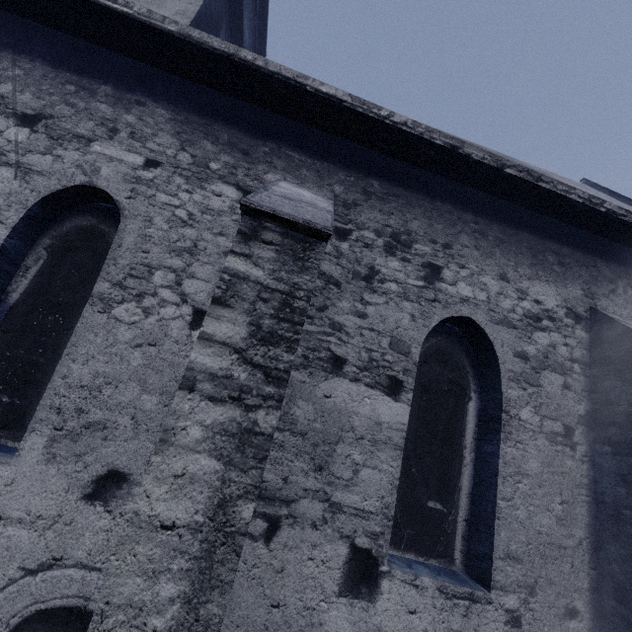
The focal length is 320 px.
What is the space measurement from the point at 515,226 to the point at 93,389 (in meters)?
5.25

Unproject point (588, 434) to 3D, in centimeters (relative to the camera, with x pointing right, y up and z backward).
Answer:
(314, -136, -364)

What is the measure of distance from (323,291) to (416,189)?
194cm

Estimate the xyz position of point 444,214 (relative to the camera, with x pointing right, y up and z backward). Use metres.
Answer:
(1.67, 1.31, -4.09)

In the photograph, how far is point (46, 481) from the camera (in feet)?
8.57

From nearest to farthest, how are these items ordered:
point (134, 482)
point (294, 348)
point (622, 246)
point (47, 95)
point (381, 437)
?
point (294, 348), point (134, 482), point (381, 437), point (47, 95), point (622, 246)

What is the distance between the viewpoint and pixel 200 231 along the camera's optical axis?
342cm

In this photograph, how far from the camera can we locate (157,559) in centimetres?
162

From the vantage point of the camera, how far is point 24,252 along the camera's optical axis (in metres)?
3.30

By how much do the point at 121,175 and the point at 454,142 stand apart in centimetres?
376

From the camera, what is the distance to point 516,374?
3676 millimetres

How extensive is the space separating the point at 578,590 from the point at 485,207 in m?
4.35

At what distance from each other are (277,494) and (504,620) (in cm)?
245

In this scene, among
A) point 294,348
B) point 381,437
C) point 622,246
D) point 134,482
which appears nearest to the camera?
point 294,348

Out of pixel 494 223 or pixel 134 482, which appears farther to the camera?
pixel 494 223

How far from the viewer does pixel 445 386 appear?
3881 mm

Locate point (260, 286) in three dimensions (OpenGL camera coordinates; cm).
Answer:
(-38, 20, -215)

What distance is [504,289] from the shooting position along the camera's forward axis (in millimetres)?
3955

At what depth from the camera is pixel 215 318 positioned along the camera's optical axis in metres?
2.03

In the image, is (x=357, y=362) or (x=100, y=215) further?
(x=100, y=215)

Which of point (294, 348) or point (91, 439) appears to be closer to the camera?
point (294, 348)

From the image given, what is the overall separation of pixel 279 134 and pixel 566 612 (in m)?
5.98

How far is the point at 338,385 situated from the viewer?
326 centimetres
